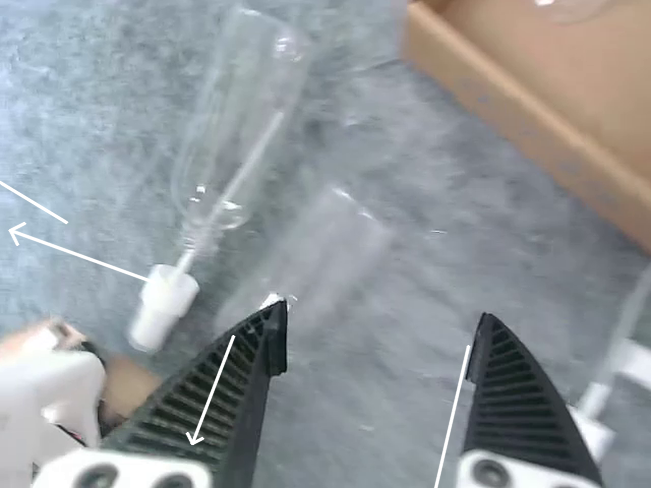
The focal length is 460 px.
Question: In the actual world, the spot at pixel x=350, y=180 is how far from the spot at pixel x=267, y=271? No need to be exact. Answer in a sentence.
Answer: They're about 7 centimetres apart.

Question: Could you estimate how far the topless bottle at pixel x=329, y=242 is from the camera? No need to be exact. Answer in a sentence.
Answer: It's about 24 centimetres away.

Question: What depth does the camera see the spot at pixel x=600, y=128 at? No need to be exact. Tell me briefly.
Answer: Approximately 23 centimetres.

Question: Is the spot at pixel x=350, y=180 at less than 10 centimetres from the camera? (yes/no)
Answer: No

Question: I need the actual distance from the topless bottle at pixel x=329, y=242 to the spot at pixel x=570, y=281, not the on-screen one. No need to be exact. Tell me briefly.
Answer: Best guess: 12 centimetres.

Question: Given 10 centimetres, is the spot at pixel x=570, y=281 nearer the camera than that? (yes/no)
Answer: No

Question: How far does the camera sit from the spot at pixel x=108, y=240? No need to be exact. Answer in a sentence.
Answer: It's 26 centimetres away.

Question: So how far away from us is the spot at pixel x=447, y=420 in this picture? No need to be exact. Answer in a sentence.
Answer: The camera is 23 centimetres from the spot at pixel x=447, y=420.

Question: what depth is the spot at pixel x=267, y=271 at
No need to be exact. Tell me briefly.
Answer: 24 centimetres.

